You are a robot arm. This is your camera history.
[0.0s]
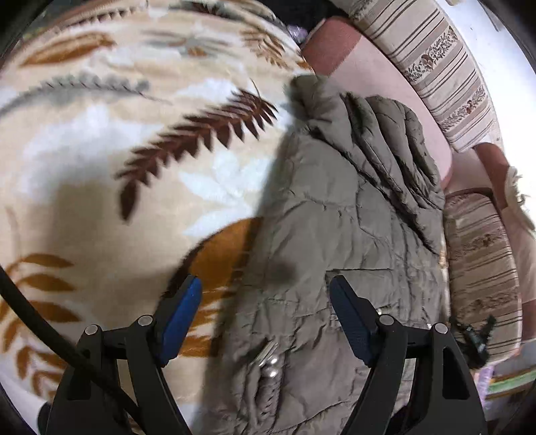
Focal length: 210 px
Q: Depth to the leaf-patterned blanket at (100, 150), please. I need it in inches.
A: 4.5 in.
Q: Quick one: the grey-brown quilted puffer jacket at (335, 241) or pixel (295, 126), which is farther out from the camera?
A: Pixel (295, 126).
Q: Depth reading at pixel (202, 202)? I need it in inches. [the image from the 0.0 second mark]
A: 6.1 in.
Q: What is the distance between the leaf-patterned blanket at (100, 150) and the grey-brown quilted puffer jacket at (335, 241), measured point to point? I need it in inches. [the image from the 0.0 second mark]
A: 8.5 in.
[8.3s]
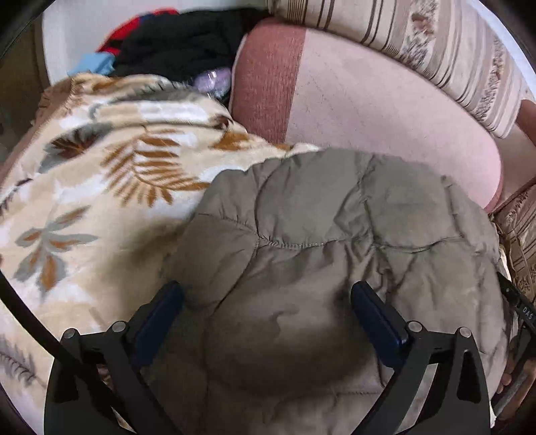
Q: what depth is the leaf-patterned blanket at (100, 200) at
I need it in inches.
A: 7.3 in.
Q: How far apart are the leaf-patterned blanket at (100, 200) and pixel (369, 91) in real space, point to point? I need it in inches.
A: 16.1 in.
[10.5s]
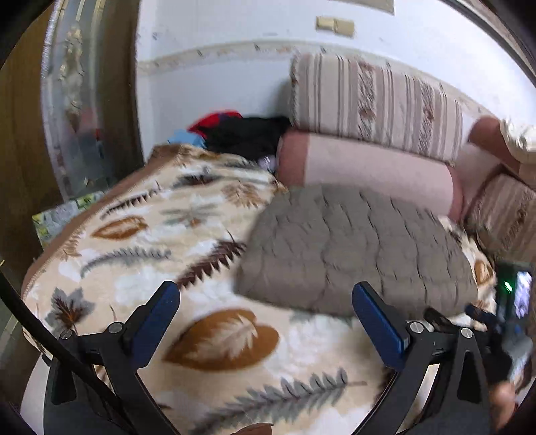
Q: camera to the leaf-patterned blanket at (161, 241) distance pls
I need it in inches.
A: 16.8 in.
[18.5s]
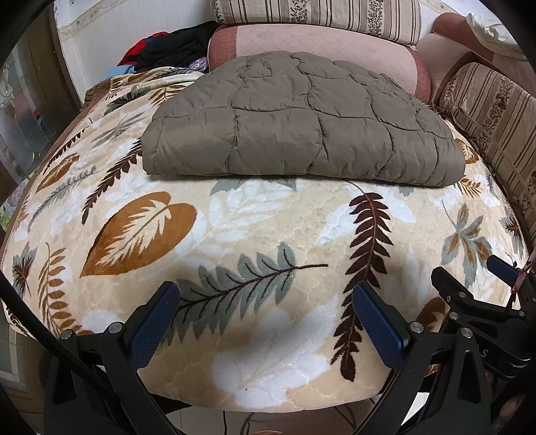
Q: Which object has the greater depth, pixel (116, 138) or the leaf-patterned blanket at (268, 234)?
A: Pixel (116, 138).
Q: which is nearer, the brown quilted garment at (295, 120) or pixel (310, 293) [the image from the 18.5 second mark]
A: Pixel (310, 293).
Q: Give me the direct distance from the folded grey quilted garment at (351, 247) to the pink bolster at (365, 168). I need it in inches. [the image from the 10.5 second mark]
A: 17.3 in.
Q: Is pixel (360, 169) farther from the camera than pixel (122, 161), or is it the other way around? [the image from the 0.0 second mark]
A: Pixel (360, 169).
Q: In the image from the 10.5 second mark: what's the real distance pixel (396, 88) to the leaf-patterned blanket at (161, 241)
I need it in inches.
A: 35.8 in.
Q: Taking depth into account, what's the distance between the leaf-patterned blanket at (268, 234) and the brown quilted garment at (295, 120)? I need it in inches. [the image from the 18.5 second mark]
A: 5.3 in.
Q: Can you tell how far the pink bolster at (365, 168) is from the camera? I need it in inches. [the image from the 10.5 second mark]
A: 25.0 in.
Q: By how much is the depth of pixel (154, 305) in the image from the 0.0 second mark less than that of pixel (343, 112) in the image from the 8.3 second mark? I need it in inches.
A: 6.5 in.
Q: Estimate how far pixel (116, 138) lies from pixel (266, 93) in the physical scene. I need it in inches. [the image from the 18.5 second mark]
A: 13.0 in.
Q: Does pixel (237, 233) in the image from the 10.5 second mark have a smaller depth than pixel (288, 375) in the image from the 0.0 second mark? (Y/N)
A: N.
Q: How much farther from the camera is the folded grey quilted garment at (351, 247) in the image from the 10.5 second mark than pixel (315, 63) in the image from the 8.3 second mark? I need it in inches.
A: 3.4 in.
